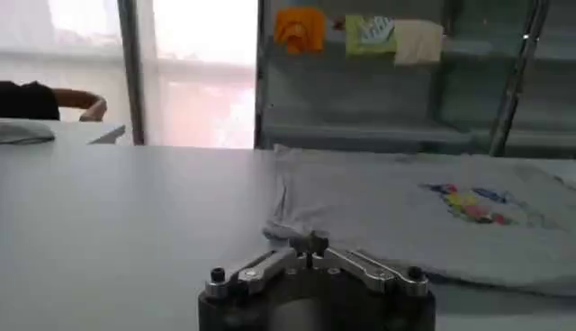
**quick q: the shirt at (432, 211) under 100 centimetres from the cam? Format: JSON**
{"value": true}

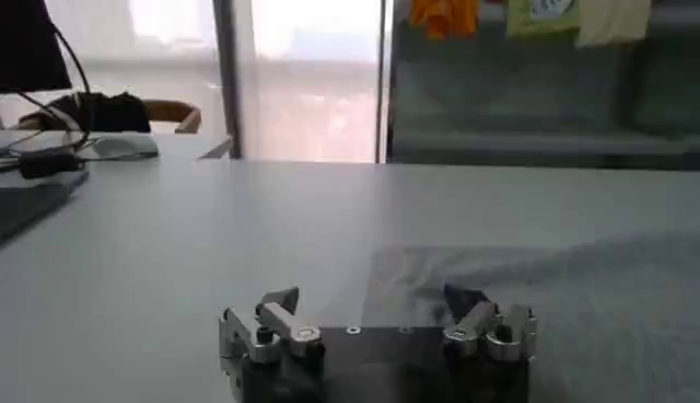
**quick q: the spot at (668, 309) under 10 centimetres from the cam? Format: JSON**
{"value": false}

